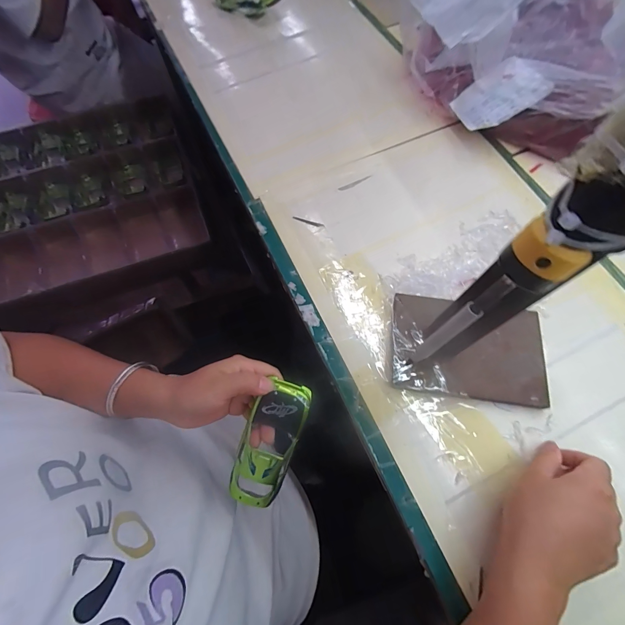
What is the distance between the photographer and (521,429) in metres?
0.31

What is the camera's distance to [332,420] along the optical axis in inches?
29.99

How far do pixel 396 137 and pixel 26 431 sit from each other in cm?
51.3

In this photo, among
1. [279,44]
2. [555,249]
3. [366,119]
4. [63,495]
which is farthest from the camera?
[279,44]

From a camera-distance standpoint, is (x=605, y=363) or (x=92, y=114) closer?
(x=605, y=363)

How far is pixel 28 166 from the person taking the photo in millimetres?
713

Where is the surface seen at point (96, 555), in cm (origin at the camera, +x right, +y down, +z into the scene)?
(-14.2, 16.0, 21.8)

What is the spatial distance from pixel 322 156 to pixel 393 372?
1.007 ft

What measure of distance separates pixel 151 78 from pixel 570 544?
4.050 ft

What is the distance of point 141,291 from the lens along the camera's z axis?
70.7cm

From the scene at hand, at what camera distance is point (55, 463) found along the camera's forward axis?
232 mm

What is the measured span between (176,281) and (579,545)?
0.72 m

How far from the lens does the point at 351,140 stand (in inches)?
17.95

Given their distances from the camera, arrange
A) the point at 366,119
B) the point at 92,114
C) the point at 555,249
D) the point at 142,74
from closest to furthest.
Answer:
the point at 555,249
the point at 366,119
the point at 92,114
the point at 142,74

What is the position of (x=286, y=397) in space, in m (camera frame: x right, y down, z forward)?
(-0.024, 0.079, 0.308)

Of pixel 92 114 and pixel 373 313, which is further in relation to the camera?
pixel 92 114

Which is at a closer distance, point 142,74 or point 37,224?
point 37,224

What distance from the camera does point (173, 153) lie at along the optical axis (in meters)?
0.74

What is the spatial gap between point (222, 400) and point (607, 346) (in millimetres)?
391

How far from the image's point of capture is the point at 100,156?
28.67 inches

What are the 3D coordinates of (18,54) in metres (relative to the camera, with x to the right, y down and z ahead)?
(-0.711, -0.624, 0.799)

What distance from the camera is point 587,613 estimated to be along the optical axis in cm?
25.8

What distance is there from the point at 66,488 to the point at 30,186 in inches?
30.24
